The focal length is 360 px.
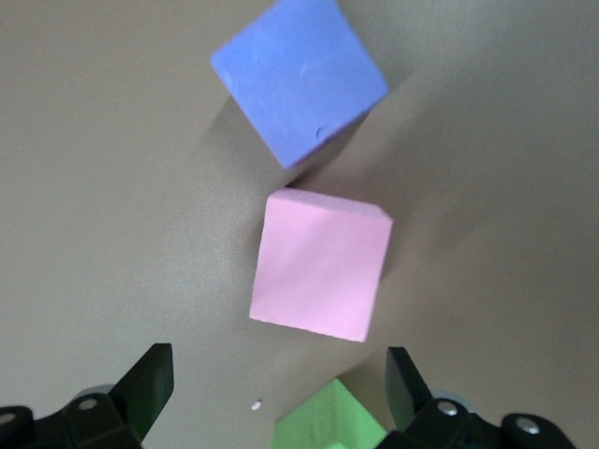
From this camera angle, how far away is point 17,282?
249 mm

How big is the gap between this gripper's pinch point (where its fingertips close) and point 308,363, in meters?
0.090

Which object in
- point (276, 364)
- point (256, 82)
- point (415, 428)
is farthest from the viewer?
point (276, 364)

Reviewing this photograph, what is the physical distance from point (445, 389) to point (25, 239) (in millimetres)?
303

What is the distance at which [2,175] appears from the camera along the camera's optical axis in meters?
0.235

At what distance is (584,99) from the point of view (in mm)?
207

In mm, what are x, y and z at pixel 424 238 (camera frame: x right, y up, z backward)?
(76, -6, -227)

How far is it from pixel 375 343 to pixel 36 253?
238mm

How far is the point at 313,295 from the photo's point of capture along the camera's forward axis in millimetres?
176

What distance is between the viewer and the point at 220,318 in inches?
9.65

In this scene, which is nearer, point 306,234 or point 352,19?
point 306,234

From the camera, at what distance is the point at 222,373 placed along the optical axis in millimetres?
253

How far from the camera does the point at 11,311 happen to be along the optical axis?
0.830 ft

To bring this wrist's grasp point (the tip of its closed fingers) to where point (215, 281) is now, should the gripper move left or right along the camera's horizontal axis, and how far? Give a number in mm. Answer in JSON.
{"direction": "left", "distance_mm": 47}

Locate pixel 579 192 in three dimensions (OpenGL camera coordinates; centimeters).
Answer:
(16.7, 2.2, -21.7)

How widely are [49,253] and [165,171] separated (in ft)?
0.330

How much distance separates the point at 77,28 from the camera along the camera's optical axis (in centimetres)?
21.5

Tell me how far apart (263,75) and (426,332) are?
0.187 meters

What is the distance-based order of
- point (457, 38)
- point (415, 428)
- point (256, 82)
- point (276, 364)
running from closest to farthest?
point (415, 428) < point (256, 82) < point (457, 38) < point (276, 364)

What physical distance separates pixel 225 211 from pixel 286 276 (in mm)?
78

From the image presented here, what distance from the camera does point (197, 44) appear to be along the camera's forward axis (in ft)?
0.699

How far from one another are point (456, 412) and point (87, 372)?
0.258m

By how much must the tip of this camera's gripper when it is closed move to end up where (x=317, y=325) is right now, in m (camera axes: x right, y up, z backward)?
(0.018, 0.014, -0.014)

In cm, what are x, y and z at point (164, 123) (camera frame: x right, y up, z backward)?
(-8.5, 6.5, -22.3)

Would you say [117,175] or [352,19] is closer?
[352,19]

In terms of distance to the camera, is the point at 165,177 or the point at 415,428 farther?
the point at 165,177

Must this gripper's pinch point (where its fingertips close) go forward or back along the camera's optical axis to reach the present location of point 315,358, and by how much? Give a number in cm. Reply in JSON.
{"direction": "forward", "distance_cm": 8.3}
